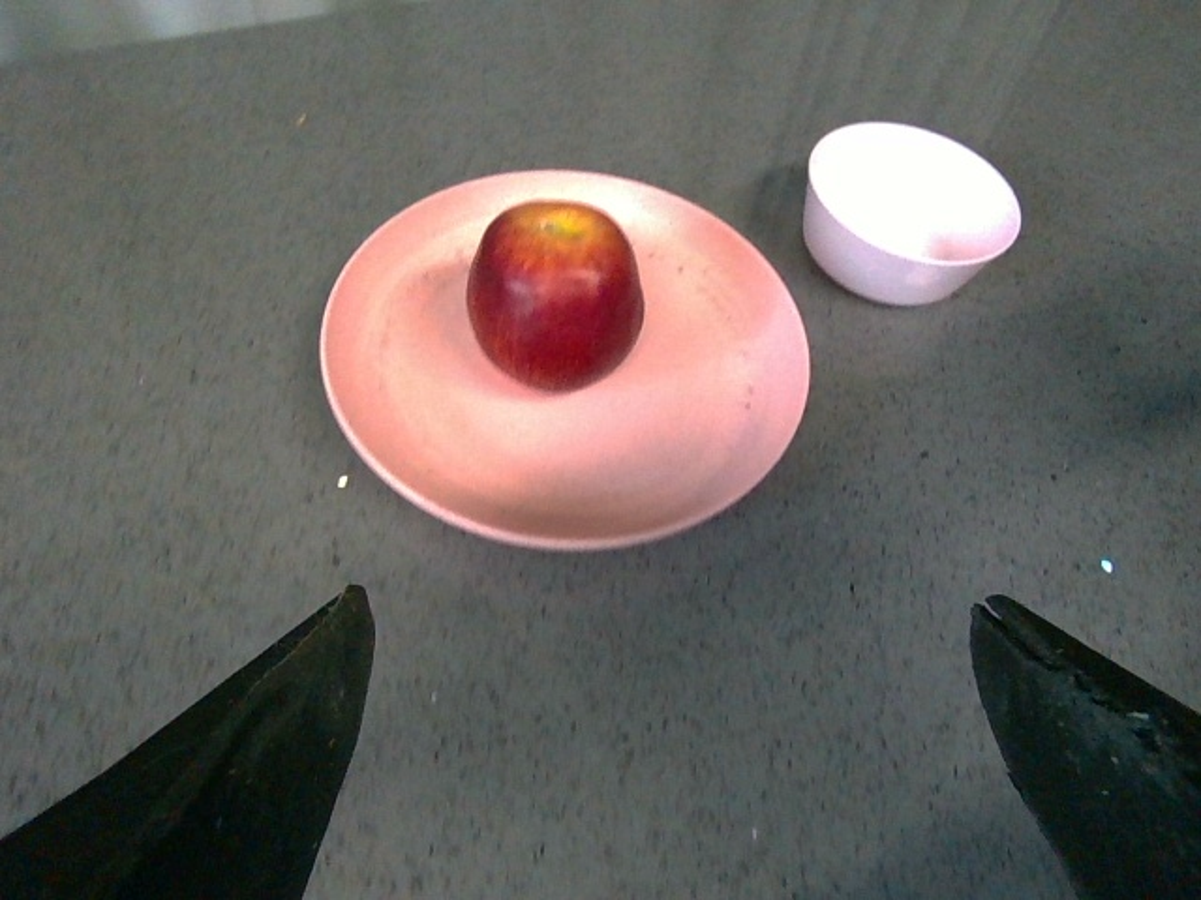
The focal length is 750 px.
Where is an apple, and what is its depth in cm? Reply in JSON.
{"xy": [552, 282], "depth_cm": 29.7}
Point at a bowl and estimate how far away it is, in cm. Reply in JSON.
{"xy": [911, 214], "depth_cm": 45.6}
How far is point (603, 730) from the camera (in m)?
0.272
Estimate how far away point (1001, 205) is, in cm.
41.5
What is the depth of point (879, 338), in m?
0.399
